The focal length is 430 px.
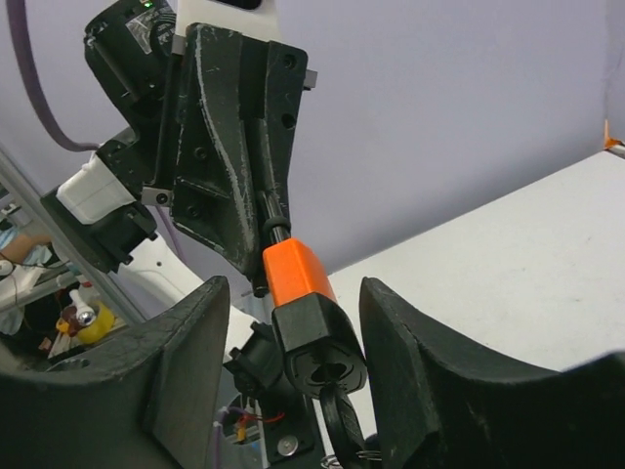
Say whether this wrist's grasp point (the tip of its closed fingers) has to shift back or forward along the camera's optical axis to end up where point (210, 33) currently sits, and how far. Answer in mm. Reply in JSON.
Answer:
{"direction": "forward", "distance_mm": 44}

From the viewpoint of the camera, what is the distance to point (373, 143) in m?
0.784

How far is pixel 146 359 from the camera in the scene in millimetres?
75

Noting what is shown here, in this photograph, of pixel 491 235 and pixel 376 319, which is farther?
pixel 491 235

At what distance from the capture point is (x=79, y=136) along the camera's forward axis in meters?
0.661

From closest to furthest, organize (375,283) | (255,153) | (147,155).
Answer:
(375,283), (255,153), (147,155)

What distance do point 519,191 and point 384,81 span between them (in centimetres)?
35.8

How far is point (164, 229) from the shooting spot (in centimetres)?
75.6

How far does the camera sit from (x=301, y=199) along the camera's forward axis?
812 millimetres

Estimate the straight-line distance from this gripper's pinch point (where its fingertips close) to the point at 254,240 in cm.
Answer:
2.5

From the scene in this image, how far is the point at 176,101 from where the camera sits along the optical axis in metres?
0.215

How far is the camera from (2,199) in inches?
31.80

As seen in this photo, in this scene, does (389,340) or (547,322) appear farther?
(547,322)

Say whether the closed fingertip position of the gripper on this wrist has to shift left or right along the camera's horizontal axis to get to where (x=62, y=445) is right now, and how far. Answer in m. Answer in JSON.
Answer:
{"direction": "left", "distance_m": 0.022}

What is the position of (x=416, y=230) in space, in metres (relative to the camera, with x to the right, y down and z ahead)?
(0.221, -0.009, 0.908)

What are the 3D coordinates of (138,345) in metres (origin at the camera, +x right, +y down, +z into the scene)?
(-0.035, 0.022, 0.084)

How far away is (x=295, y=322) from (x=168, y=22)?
0.745 ft

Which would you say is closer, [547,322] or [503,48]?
[547,322]

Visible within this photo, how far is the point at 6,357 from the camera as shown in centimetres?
207.0

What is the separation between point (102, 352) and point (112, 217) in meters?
0.490

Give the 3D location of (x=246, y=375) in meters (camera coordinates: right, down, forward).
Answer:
(-0.089, 0.190, 0.568)

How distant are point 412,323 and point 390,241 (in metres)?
0.821

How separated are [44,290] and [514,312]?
1.257 m

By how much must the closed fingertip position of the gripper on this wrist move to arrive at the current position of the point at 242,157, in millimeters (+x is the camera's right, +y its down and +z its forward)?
(-23, -51, 30)

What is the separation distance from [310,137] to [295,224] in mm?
177

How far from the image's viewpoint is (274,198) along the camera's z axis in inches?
6.81

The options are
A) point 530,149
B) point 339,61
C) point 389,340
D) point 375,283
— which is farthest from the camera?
point 530,149
